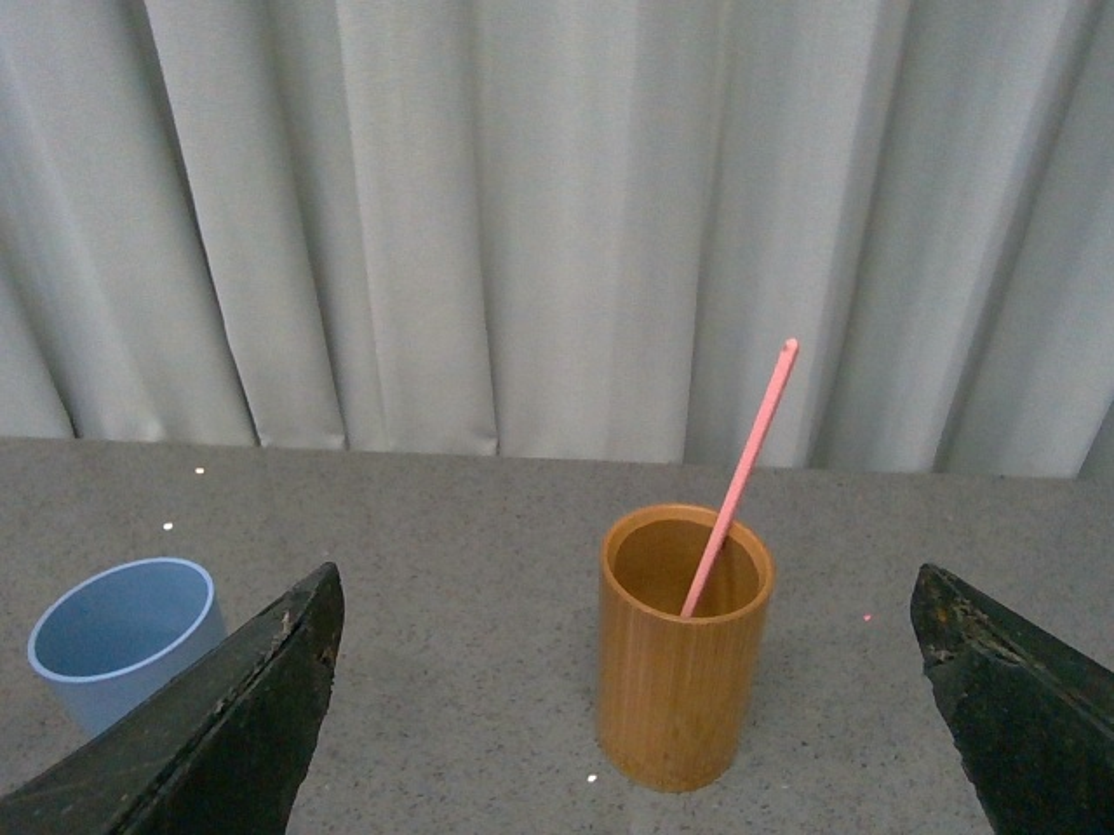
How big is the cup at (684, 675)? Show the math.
True size: about 14.8 cm
Edges: (681, 791), (689, 505)
Apparent size = sqrt((689 - 681)^2 + (791 - 505)^2) = 286 px
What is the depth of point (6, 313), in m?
0.61
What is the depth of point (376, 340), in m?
0.57
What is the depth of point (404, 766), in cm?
37.4
